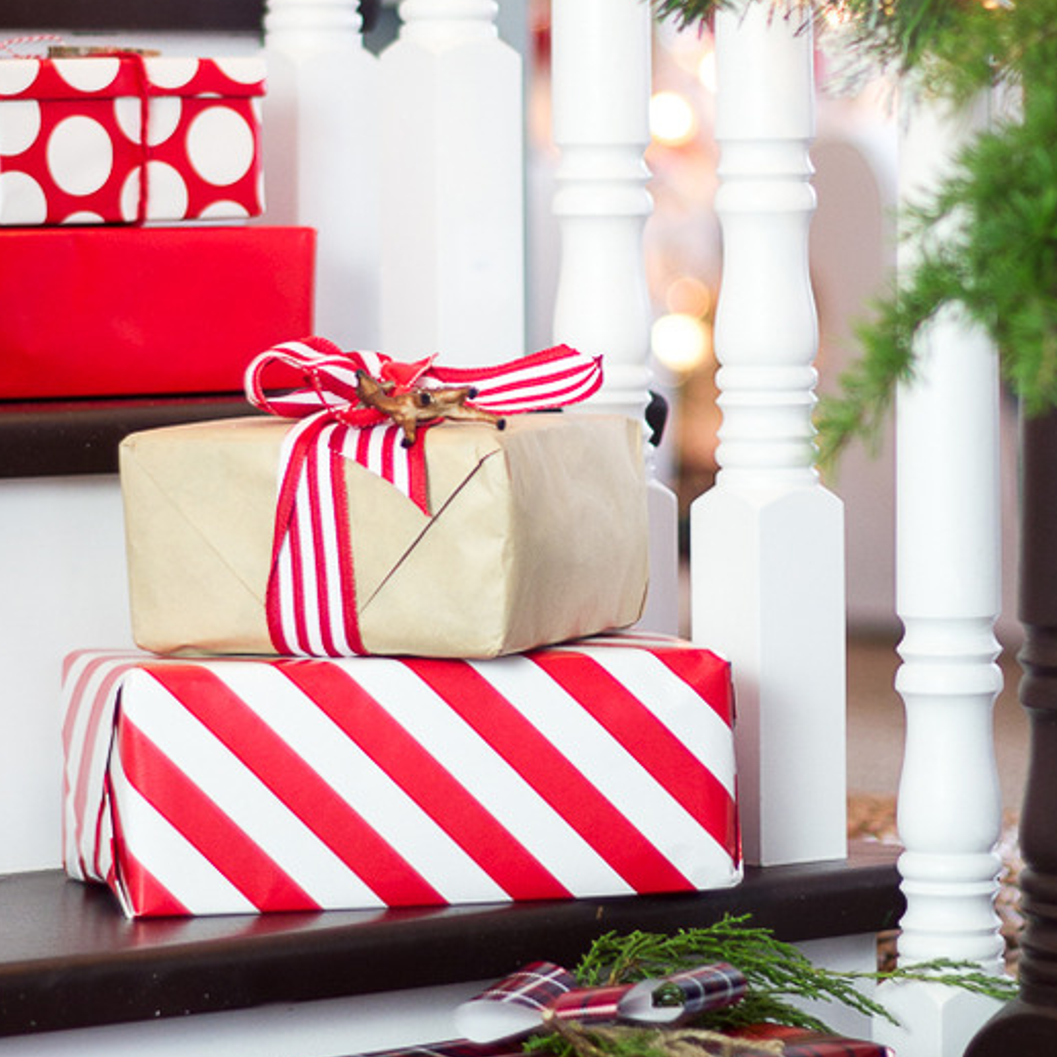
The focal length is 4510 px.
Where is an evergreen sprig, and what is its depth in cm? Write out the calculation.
Location: (763, 974)
Edges: (529, 1045), (1002, 978)
Size in the image = sqrt((1002 - 529)^2 + (1045 - 978)^2) = 478 px
True size: about 18.9 cm
Depth = focal length * true size / size in the image = 4510 * 18.9 / 478 = 178.3 cm
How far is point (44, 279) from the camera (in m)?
1.906
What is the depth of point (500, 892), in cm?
178.1
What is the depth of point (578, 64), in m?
1.983
